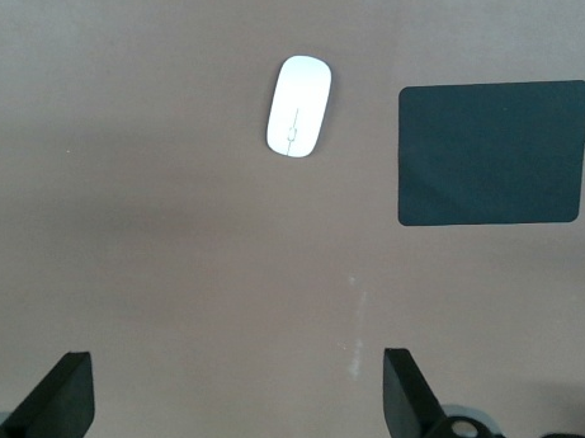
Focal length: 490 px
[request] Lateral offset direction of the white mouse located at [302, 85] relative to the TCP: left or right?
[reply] right
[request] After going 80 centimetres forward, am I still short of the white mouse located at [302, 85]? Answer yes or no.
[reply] no
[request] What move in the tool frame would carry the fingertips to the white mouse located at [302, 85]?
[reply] right 4.4 centimetres / up 12.5 centimetres / forward 39.5 centimetres
